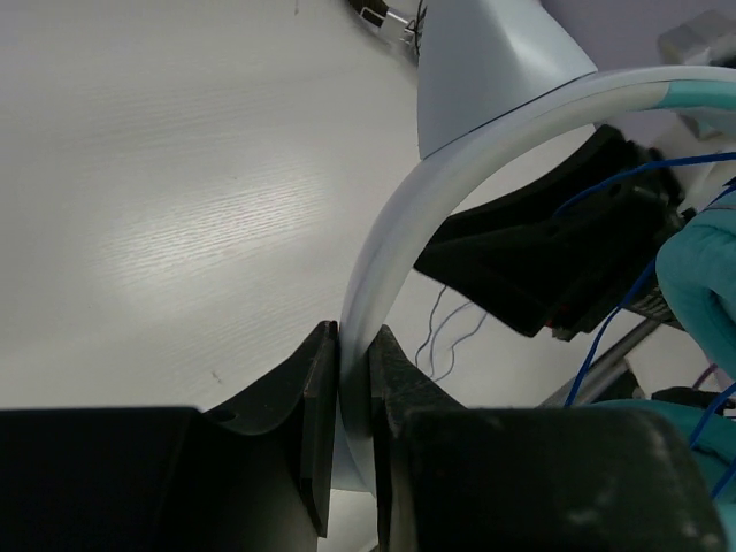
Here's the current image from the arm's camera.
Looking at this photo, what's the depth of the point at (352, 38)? 50.7 cm.
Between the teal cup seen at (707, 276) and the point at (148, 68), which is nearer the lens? The teal cup seen at (707, 276).
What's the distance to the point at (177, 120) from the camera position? 38.8 cm.
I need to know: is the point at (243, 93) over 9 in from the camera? Yes.
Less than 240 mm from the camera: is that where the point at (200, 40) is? No.
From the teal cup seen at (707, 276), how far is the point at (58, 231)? 38.4 cm.
